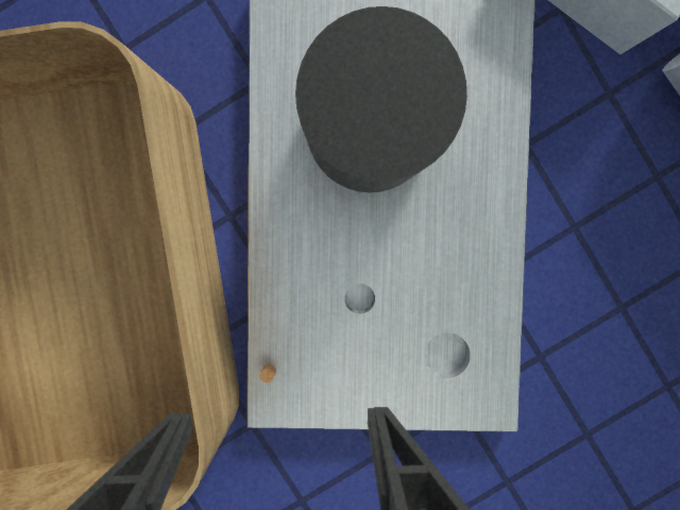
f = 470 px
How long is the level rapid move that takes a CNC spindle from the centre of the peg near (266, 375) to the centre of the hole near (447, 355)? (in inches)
3 in
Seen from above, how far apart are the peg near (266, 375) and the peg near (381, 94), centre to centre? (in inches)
4 in
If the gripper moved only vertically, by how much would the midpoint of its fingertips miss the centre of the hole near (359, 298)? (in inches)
1 in
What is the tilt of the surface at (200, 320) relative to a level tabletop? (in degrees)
90 degrees
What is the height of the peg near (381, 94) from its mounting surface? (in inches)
2 in
